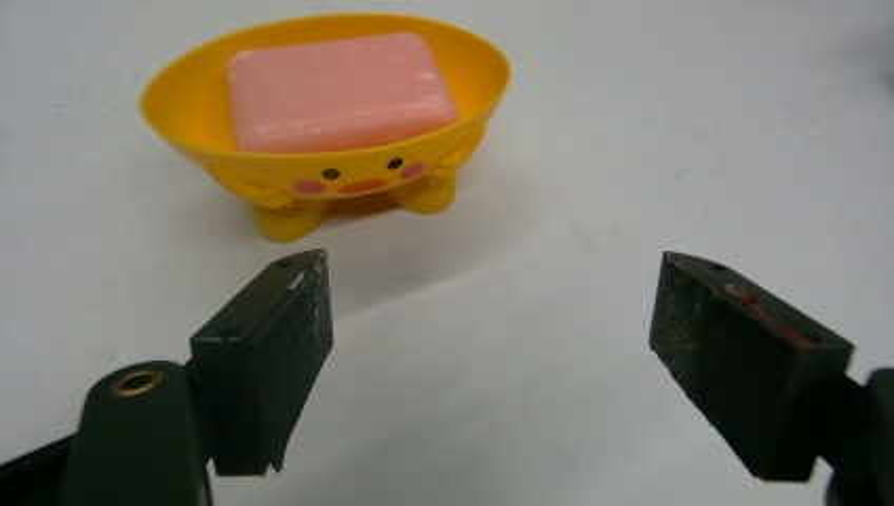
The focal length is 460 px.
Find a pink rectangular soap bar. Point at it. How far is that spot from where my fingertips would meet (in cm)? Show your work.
Where the fingertips would meet: pixel (486, 283), depth: about 11.4 cm
Pink rectangular soap bar: pixel (346, 93), depth: about 15.6 cm
Ahead = object depth - fingertip depth = 15.6 - 11.4 = 4.2 cm
Right of the fingertips: about -4.4 cm
Down from the fingertips: about -6.2 cm
Straight-line distance = sqrt(ahead^2 + right^2 + down^2) = sqrt(4.2^2 + (-4.4)^2 + (-6.2)^2) = 8.7 cm
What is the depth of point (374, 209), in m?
0.201
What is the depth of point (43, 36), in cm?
24.0
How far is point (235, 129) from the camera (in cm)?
14.8
